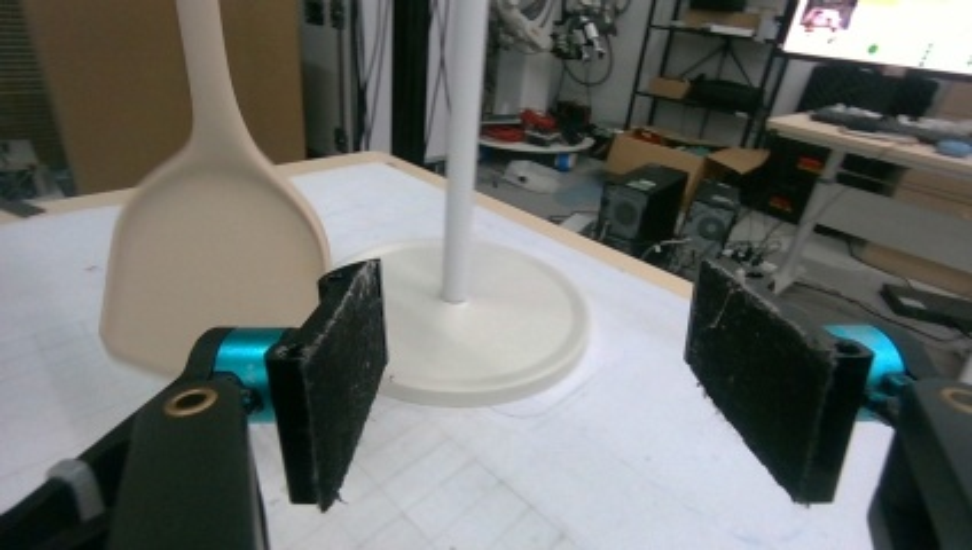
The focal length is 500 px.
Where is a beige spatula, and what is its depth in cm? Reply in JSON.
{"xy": [221, 257], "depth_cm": 19.6}
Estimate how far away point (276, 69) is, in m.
1.753
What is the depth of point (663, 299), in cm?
43.1
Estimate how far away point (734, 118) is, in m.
2.876
